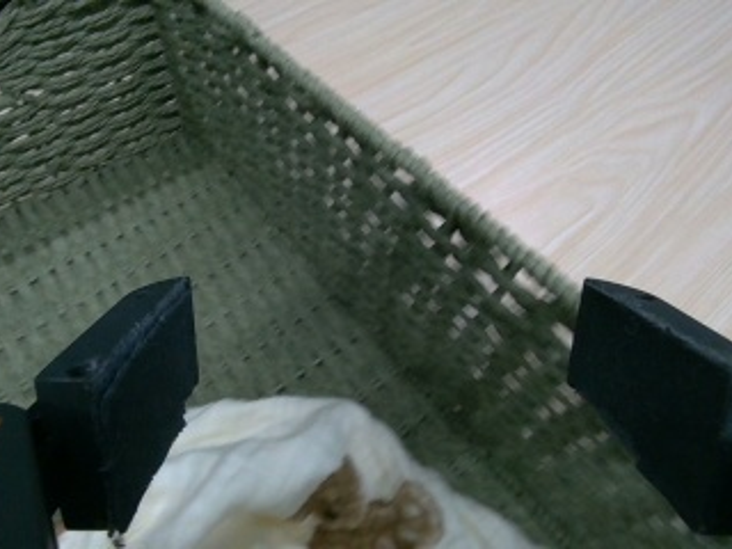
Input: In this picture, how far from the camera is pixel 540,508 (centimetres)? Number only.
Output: 20.4
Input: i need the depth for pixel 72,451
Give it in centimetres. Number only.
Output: 6.3
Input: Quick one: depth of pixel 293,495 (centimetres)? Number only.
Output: 16.9
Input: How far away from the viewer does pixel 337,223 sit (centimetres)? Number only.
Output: 21.3
